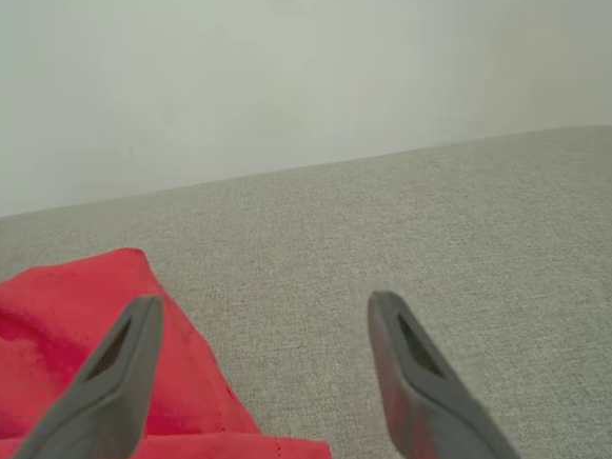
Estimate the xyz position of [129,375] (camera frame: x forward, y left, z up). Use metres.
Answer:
(0.084, 0.030, -0.025)

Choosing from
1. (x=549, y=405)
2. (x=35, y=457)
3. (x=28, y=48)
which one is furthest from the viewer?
(x=28, y=48)

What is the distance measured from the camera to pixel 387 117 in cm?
62.5

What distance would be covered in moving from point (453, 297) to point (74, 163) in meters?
0.519

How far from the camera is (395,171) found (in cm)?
41.0

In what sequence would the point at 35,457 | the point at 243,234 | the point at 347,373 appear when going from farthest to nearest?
the point at 243,234
the point at 347,373
the point at 35,457

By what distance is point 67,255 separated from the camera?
34.1 centimetres

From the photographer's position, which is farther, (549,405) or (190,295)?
(190,295)

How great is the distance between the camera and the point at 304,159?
637 mm

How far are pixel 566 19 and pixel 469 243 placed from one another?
0.425 metres

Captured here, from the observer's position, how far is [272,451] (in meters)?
0.166

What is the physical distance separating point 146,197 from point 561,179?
1.036 ft

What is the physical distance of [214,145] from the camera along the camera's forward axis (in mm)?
624

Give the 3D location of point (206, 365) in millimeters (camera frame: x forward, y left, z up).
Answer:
(211, 42, -58)

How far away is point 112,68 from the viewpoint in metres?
0.581

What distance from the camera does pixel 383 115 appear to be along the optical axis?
0.624 meters

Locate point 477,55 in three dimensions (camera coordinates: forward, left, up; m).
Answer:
(0.604, -0.190, 0.191)

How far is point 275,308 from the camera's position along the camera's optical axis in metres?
0.260

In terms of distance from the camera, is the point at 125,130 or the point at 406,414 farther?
the point at 125,130

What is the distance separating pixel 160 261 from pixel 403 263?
0.480 ft

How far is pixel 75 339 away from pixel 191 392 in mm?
62

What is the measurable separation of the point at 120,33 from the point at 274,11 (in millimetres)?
165

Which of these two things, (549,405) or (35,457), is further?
(549,405)
